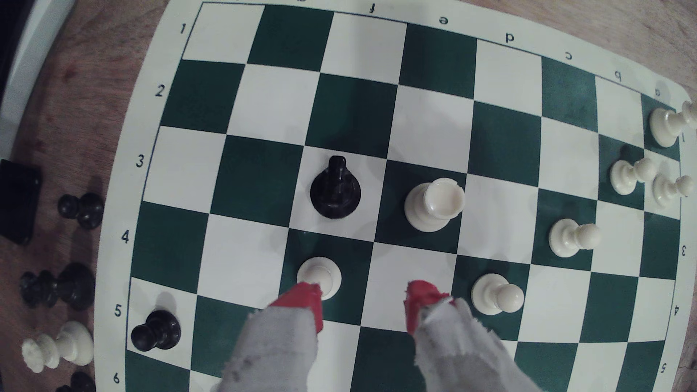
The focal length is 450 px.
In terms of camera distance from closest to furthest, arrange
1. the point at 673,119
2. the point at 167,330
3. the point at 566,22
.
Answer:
the point at 167,330 < the point at 673,119 < the point at 566,22

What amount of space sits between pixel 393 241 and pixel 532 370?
0.094 metres

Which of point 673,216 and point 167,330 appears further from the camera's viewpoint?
point 673,216

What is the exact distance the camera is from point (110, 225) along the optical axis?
0.609 feet

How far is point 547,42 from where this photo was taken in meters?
0.213

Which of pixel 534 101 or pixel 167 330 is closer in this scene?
pixel 167 330

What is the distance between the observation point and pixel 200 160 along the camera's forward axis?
0.193m

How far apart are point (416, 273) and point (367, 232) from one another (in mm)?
28

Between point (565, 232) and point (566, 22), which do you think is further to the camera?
point (566, 22)

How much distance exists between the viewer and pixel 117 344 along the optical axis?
17.8 centimetres

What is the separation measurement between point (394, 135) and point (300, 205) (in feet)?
0.172

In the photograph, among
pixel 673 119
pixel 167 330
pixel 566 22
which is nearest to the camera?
pixel 167 330

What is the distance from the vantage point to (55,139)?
190mm

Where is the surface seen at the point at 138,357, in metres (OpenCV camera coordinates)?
(-0.111, 0.074, 0.179)

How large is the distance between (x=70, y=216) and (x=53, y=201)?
0.143 ft

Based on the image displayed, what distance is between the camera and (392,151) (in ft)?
0.651

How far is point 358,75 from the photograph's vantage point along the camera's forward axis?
0.667 ft

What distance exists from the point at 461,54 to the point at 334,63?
63mm

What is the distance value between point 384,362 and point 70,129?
205 millimetres

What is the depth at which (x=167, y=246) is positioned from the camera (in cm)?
18.6

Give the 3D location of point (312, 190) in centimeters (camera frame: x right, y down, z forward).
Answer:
(-2.2, -0.6, 18.7)

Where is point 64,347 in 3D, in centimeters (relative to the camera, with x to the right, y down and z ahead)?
(-14.9, 7.1, 15.8)

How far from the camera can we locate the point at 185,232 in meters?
0.188
